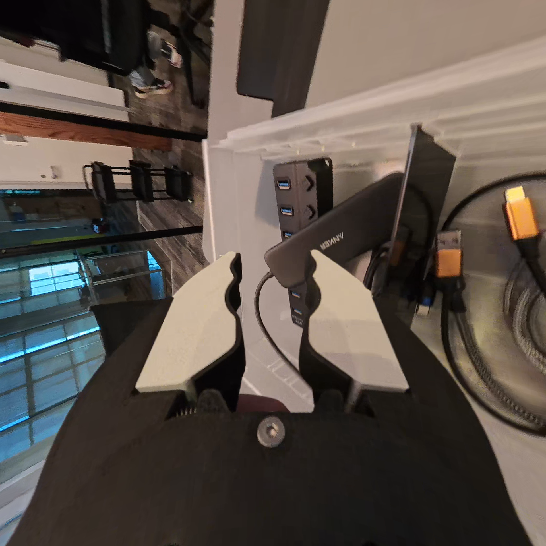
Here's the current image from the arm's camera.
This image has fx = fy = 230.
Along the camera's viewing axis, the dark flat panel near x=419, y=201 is 0.123m out.
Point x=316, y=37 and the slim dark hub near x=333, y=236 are 0.176m apart.
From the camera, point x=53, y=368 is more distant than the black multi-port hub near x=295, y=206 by 4.244m.
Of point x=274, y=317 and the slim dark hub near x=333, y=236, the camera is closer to the slim dark hub near x=333, y=236.
